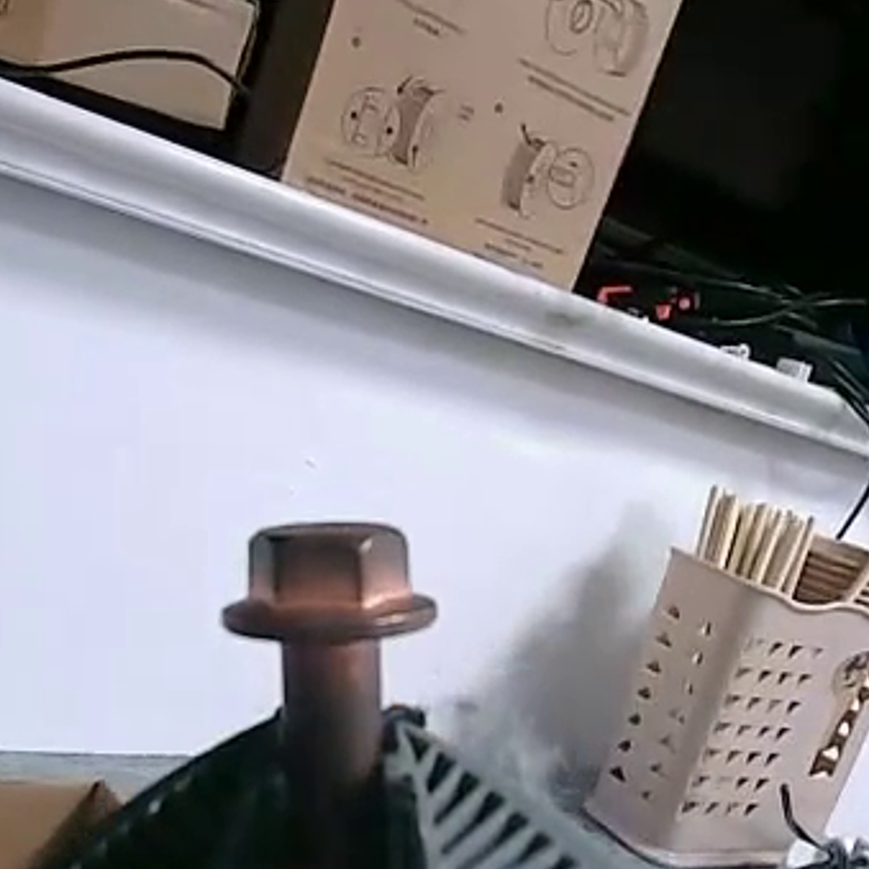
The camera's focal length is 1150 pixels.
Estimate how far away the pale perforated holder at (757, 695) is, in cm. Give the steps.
Physical span ≈ 15.2 cm
Edge pixels: (698, 866), (790, 600)
Apparent span = √((790 - 698)² + (866 - 600)²) = 281 px
Distance = focal length × physical span / apparent span = 1150 × 15.2 / 281 = 62.2 cm
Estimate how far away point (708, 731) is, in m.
0.59
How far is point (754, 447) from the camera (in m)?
0.69
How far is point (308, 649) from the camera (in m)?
0.12
